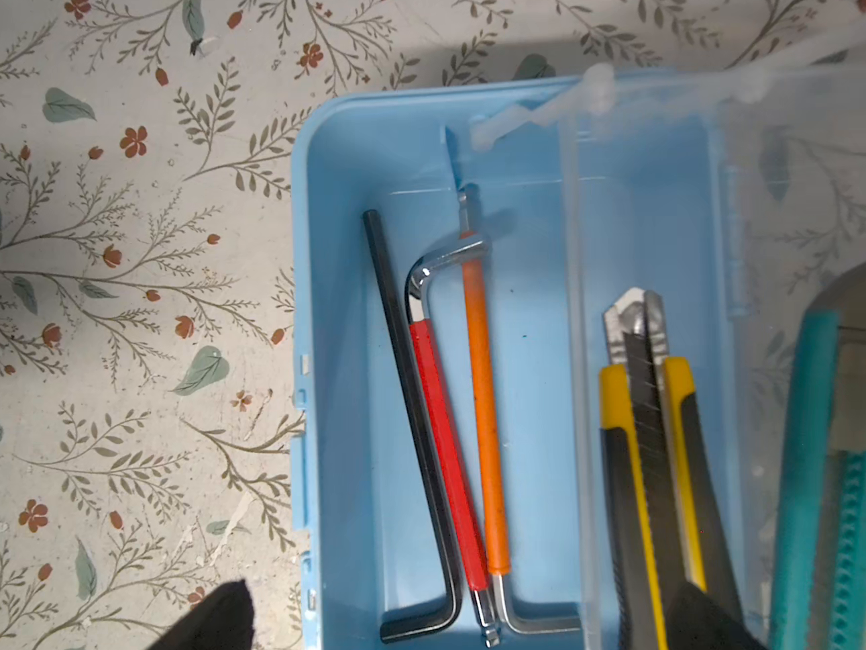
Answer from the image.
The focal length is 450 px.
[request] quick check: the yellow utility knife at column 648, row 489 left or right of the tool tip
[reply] right
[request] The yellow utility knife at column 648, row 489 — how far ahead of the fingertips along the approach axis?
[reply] about 1.8 inches
